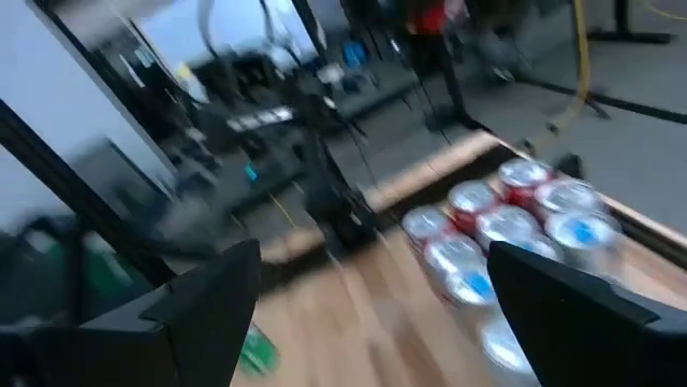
> How far does the camera sit from point (353, 235)? Tell me briefly.
About 0.73 m.
> Which is the more faraway one, point (515, 83) or point (580, 232)? Answer in a sentence.
I'd go with point (515, 83).
> what depth is point (408, 161) at
Answer in a sentence.
The depth is 2.62 m.
> I'm trying to figure out if point (542, 357) or point (561, 113) is closer to the camera. Which? Answer in a sentence.
Point (542, 357) is nearer the lens.
